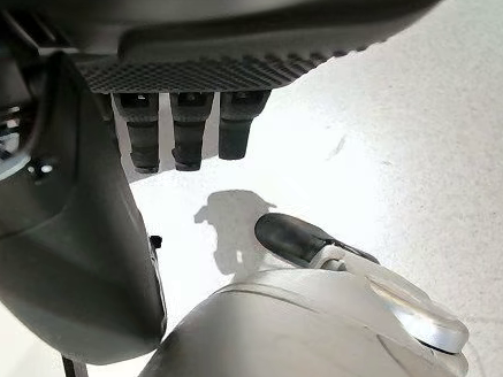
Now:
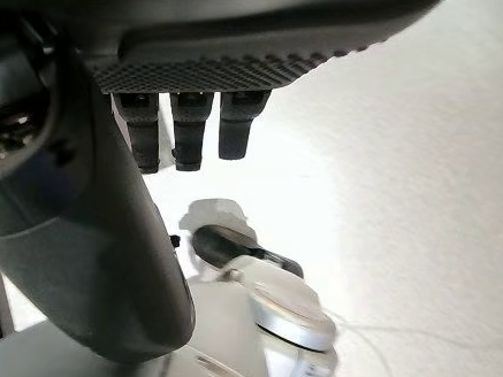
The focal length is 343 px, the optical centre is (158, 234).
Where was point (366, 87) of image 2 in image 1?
[453, 63]
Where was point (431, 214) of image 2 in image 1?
out of view
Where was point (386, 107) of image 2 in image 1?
[474, 86]
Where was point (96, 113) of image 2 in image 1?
on the gripper
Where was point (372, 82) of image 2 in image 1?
[460, 57]
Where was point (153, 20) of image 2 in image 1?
on the gripper
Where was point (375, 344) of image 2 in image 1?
hidden
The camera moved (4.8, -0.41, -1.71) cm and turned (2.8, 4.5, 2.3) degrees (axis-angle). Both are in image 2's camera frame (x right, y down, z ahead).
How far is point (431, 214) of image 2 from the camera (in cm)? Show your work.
In image 1: out of view, so can't triangulate
Estimated depth ≈ 58.1 cm
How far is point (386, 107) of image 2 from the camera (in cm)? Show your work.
In image 1: (474, 86)
Lens distortion: too large to triangulate
Estimated depth ≈ 59.9 cm
